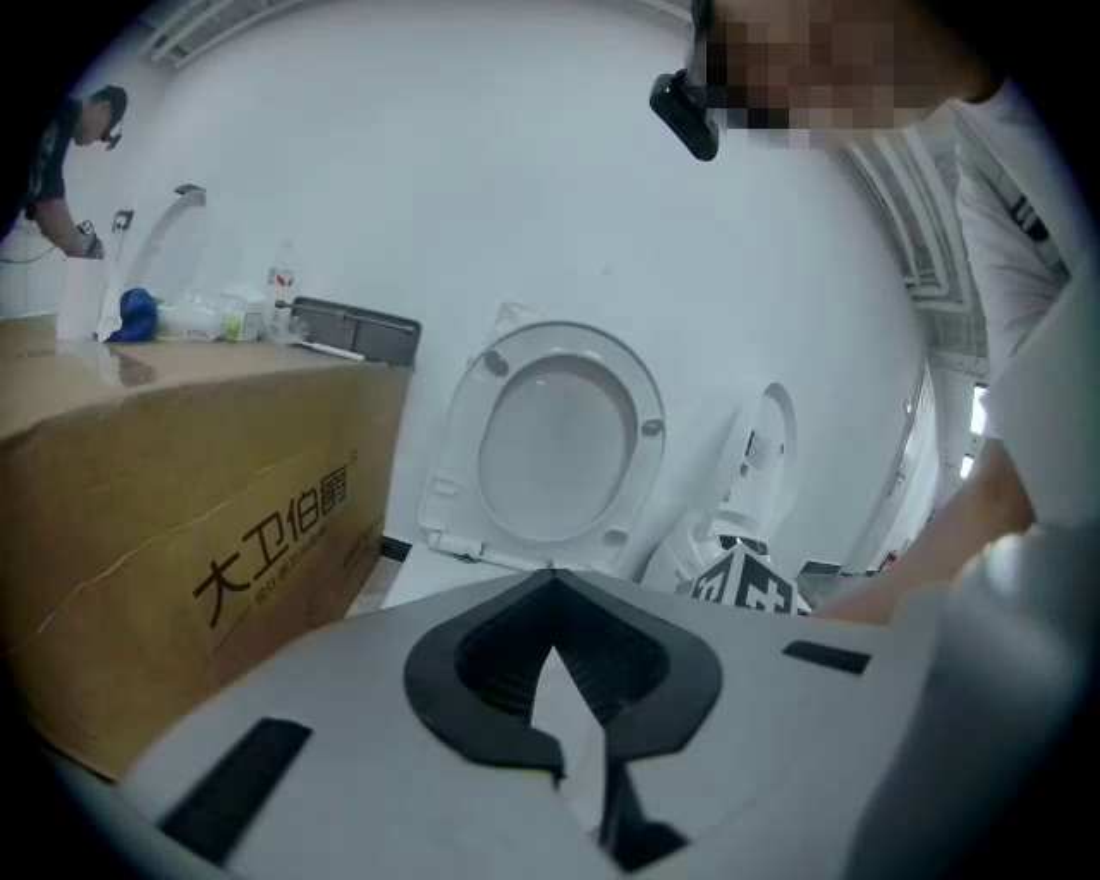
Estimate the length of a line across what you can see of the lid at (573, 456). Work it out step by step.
Real size ≈ 34.5 cm
Edges: (449, 418), (651, 480)
Size in pixels = √((651 - 449)² + (480 - 418)²) = 211 px
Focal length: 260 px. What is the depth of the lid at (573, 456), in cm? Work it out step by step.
Depth = focal length × real size / size in pixels = 260 × 34.5 / 211 = 42.5 cm
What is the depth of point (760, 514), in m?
0.763
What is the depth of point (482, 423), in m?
0.374
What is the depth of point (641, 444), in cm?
41.8
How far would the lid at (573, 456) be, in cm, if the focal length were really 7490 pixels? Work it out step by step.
Depth = focal length × real size / size in pixels = 7490 × 34.5 / 211 = 1224.7 cm
